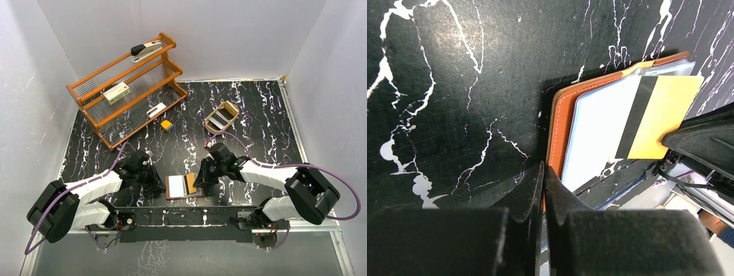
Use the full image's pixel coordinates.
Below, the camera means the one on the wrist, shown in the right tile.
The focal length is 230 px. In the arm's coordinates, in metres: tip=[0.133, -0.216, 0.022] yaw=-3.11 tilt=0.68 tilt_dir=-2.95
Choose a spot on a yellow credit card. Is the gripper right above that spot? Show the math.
Yellow credit card: at (665, 112)
Where the gripper would land: (536, 161)
Error right in the picture ~ 0.107 m
Error up in the picture ~ 0.009 m
Picture right, in the arm's axes = (cos(yaw), sin(yaw)) = (cos(-3.11), sin(-3.11)) = (-1.000, -0.032)
Picture up, in the arm's axes = (-sin(yaw), cos(yaw)) = (0.032, -1.000)
Move = error right * picture right + error up * picture up = 0.107 * (-1.000, -0.032) + 0.009 * (0.032, -1.000) = (-0.107, -0.012) m
Goal = tip + move = (0.133, -0.216) + (-0.107, -0.012) = (0.026, -0.228) m
Length of the move = sqrt((-0.107)**2 + (-0.012)**2) = 0.108 m
Lined up (within 0.02 m)? 0.108 >= 0.02, so no
